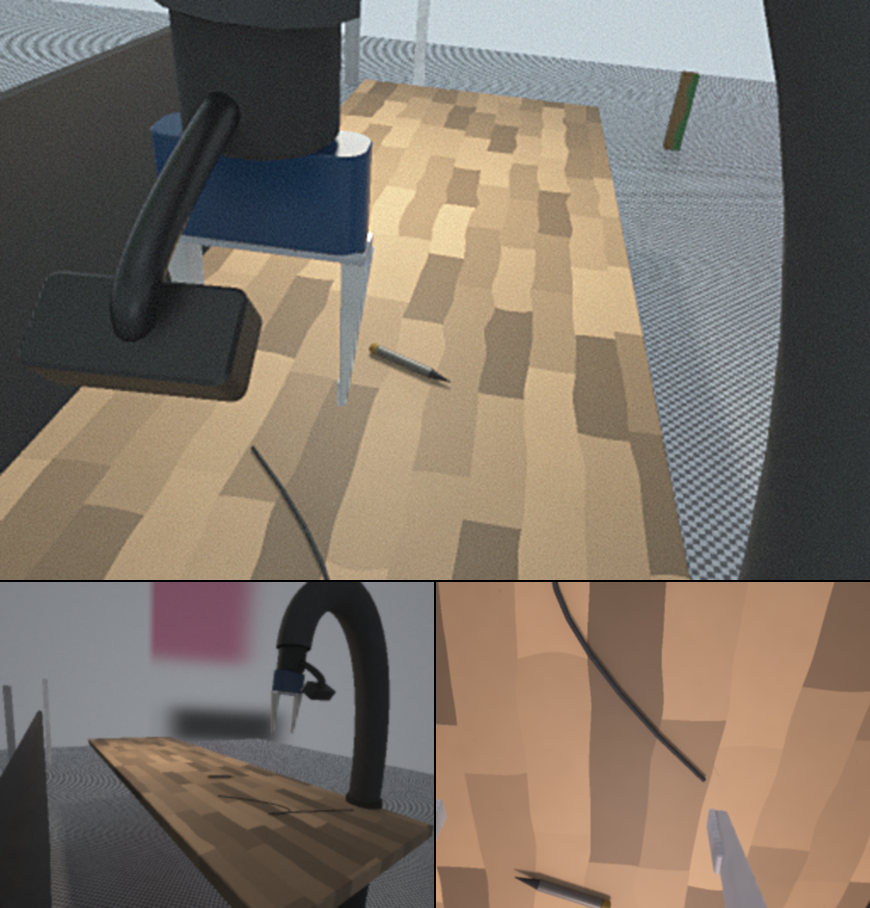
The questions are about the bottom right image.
Pick the farther one: the surface at (498, 638) or the pen at (567, 893).

the pen at (567, 893)

Pick the farther one: the surface at (674, 874) or the surface at (832, 604).

the surface at (674, 874)

Pick the farther one: the surface at (777, 857) or the surface at (490, 685).

the surface at (777, 857)

Pick the farther one: the surface at (452, 700) or the surface at (667, 811).

the surface at (667, 811)

How much distance lies between the pen at (567, 893) and the surface at (832, 604), point to point?

around 31.7 centimetres

What distance separates the surface at (452, 700) from the surface at (498, 638)?

around 6.0 centimetres

